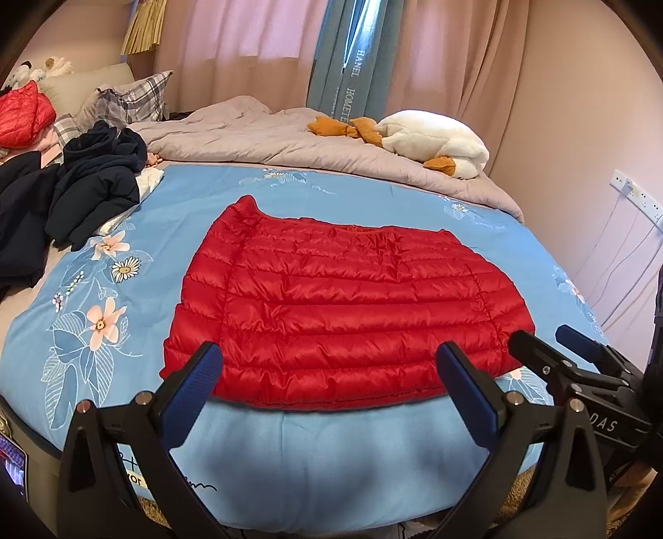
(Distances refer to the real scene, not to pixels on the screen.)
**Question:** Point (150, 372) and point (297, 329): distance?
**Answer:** Around 0.183 m

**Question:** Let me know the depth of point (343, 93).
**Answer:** Around 1.207 m

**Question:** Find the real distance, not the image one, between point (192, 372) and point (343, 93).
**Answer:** Around 1.554 m

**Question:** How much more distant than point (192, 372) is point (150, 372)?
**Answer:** Around 0.131 m

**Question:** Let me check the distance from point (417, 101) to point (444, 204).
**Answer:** Around 0.927 m

